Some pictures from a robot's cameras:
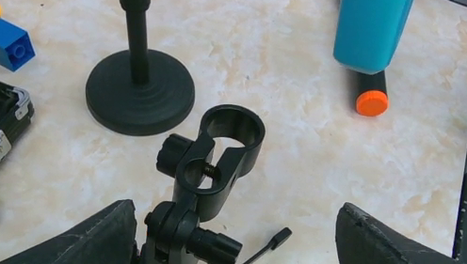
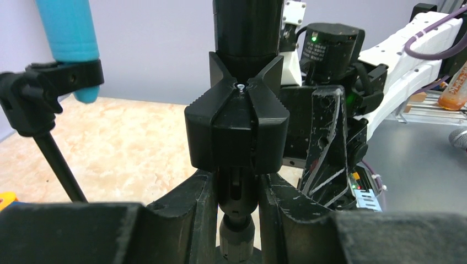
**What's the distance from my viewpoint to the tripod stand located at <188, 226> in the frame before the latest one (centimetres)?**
15.4 cm

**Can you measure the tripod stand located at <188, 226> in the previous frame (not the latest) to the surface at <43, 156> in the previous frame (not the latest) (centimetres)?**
26.5 cm

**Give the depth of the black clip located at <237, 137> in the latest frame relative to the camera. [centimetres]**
8.4 cm

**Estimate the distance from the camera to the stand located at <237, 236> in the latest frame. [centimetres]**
13.0 cm

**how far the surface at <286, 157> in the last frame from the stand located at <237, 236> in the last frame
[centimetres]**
15.9 cm

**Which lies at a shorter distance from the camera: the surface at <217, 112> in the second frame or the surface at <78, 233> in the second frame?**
the surface at <78, 233> in the second frame

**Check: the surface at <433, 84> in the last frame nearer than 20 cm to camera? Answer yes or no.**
no

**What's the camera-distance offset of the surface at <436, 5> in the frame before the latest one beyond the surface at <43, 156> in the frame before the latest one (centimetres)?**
23.9 cm

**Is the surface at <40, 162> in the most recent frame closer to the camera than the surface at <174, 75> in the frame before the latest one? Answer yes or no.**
no

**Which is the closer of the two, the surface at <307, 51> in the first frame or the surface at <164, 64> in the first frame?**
the surface at <164, 64> in the first frame

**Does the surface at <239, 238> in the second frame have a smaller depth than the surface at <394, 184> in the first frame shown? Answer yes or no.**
yes

